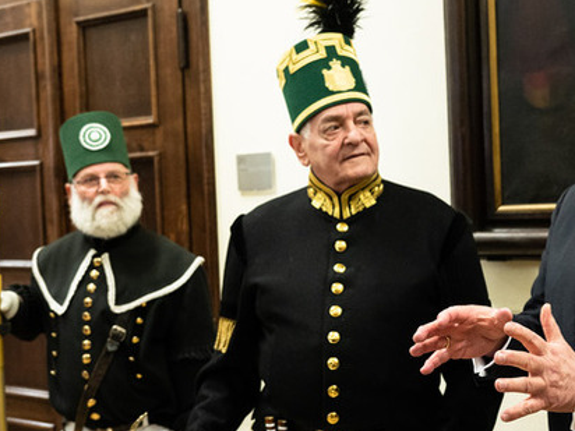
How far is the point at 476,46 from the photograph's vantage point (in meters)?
2.64

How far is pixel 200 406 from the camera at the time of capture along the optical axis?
7.78ft

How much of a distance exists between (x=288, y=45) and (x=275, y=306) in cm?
126

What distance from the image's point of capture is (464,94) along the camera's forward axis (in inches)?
104

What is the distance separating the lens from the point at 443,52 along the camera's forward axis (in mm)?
2826

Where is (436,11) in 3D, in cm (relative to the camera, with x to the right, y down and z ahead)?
(48, -66, 282)

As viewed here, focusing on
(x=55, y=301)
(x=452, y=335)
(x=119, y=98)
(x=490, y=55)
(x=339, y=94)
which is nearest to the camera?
(x=452, y=335)

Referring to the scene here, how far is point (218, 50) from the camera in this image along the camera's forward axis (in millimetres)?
3372

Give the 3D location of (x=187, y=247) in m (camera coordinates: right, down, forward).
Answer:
(-0.40, 0.13, 3.54)

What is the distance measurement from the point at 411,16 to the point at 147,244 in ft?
3.96

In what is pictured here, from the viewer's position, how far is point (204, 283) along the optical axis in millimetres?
3072

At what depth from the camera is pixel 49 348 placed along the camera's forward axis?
3.18 meters

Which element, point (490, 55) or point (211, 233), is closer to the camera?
point (490, 55)

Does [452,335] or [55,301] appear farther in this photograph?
[55,301]

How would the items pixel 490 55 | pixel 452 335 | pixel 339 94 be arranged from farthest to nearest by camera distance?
pixel 490 55 > pixel 339 94 > pixel 452 335

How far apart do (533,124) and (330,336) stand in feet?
3.07

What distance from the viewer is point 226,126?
133 inches

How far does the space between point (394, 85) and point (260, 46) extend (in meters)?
0.60

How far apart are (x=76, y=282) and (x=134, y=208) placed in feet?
1.09

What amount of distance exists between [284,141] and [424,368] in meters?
1.62

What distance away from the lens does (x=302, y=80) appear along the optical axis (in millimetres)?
2282

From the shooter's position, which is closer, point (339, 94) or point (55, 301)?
point (339, 94)

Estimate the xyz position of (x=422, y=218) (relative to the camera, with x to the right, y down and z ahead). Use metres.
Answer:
(0.34, 0.01, 2.20)
